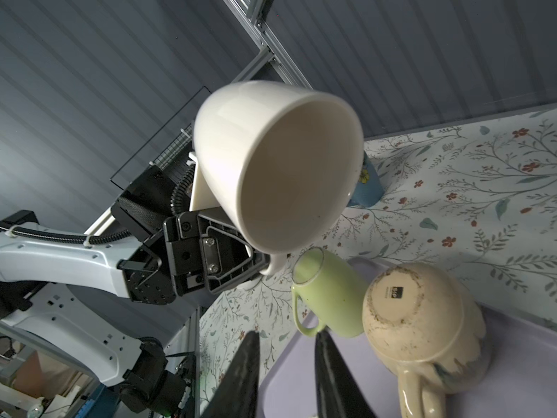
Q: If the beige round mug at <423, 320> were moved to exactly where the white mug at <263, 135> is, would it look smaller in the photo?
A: No
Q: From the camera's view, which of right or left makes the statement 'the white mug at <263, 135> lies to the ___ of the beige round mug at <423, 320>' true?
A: Left
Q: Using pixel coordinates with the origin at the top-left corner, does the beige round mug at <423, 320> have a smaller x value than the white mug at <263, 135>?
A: No
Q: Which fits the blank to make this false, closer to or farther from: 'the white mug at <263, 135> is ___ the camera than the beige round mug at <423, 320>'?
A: Farther from
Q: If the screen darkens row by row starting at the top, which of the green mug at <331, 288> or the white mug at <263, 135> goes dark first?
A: The white mug
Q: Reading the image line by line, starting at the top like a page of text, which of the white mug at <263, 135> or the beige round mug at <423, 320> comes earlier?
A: The white mug
